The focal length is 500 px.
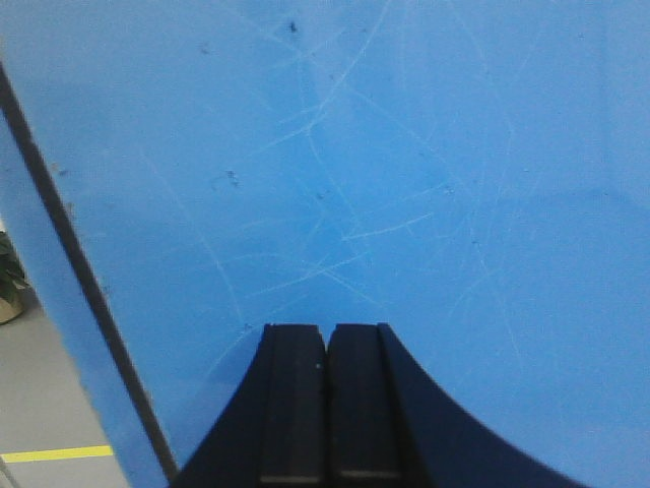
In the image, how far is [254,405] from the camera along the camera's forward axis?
0.085m

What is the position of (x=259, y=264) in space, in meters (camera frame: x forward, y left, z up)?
(0.133, 0.017, -0.010)

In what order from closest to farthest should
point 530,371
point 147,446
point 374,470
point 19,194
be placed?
1. point 374,470
2. point 19,194
3. point 147,446
4. point 530,371

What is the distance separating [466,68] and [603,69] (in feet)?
0.132

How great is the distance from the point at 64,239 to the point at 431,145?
97 millimetres

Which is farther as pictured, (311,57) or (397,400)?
(311,57)

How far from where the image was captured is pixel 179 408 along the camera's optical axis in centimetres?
14.1

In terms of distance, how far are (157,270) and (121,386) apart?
0.036m

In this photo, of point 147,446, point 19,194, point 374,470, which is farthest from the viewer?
point 147,446

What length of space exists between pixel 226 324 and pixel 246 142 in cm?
4.9

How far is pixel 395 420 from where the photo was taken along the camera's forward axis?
0.083 meters

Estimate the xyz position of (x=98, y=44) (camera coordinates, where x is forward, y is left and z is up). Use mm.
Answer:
(114, 52, 42)

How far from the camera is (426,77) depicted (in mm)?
130

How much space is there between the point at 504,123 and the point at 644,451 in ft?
0.477

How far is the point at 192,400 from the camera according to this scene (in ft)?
0.459

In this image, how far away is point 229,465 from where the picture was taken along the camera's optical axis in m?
0.069

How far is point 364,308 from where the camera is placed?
144mm

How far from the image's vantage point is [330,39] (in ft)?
0.403

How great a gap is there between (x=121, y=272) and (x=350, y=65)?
0.255 ft

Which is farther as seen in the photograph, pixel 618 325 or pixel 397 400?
pixel 618 325

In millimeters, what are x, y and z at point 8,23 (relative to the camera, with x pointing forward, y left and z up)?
(123, 78, 51)

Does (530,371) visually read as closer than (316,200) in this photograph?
No

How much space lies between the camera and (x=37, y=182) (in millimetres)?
120
